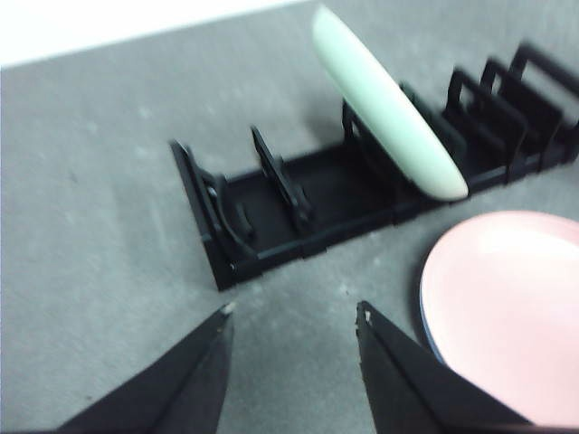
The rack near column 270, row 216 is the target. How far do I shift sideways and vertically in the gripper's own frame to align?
left: 2.7 cm, then down: 7.1 cm
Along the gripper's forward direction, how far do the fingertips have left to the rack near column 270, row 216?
27.7 cm
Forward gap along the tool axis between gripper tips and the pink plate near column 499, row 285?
20.8 cm
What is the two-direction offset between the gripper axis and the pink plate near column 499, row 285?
right: 17.4 cm, then down: 10.8 cm
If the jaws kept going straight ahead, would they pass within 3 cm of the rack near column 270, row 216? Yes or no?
no
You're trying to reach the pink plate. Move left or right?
right
